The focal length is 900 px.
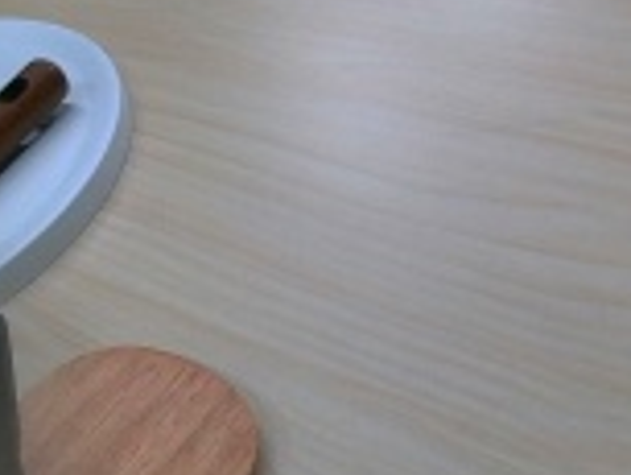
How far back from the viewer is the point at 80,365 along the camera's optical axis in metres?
0.25

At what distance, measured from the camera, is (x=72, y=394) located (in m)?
0.24

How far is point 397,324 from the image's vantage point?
25.1 cm

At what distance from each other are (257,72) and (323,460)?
0.615 ft

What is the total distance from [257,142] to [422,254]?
8.7 cm

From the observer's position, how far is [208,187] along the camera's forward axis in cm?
31.4

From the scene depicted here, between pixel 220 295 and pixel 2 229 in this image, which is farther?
pixel 2 229

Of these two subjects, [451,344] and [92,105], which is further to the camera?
[92,105]

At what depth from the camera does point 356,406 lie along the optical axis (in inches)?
9.18

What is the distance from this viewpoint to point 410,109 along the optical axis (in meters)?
0.33

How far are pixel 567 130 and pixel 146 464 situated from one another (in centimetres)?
17.4

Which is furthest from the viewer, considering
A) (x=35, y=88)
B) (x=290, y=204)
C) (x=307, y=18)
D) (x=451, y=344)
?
(x=307, y=18)

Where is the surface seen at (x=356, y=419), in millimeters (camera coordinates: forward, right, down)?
(230, 11, 47)

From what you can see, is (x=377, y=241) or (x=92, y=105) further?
(x=92, y=105)

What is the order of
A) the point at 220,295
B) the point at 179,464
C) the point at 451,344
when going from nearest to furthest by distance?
the point at 179,464, the point at 451,344, the point at 220,295

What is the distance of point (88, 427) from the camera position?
0.775 ft

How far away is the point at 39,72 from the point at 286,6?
0.12 meters

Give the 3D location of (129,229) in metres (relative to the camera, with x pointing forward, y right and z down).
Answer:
(0.306, -0.063, -0.002)

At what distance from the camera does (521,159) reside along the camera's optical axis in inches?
11.57

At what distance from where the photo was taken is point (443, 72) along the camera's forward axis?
1.112ft

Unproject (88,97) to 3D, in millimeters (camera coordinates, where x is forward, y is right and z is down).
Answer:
(352, -87, -54)

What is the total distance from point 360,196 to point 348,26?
0.11 m

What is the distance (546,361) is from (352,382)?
0.169ft
